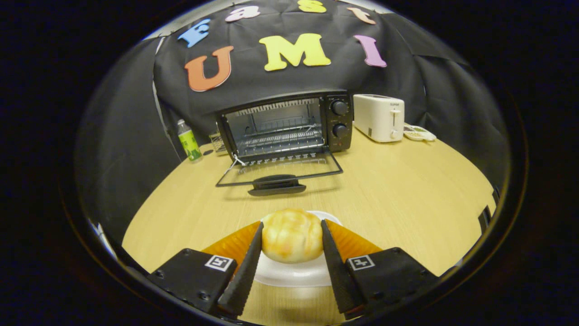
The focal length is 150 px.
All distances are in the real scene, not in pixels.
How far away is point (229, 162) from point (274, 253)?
44.7 cm

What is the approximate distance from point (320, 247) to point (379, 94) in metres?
0.925

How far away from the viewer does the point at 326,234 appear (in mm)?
113

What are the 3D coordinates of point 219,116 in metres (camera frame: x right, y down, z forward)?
(-0.187, -0.151, 0.319)

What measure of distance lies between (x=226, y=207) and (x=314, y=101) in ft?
1.077

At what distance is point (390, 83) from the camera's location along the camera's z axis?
0.609m

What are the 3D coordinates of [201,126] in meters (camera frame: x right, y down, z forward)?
(-0.524, -0.277, 0.694)

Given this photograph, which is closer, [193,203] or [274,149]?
[193,203]

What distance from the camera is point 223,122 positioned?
0.331 metres

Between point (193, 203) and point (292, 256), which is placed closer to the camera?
point (292, 256)

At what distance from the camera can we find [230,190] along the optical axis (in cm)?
32.8

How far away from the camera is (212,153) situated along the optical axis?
1.984 ft

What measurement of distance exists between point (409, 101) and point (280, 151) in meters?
0.967

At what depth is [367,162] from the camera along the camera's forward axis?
35.3cm

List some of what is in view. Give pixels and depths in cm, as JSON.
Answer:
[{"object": "open toaster oven", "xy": [285, 127], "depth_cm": 55.3}, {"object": "bun", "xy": [291, 241], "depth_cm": 10.9}, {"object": "white plate", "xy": [289, 274], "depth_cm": 13.5}]

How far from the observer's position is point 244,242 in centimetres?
10.1

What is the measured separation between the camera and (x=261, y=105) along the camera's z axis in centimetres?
30.6

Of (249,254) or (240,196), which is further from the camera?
(240,196)
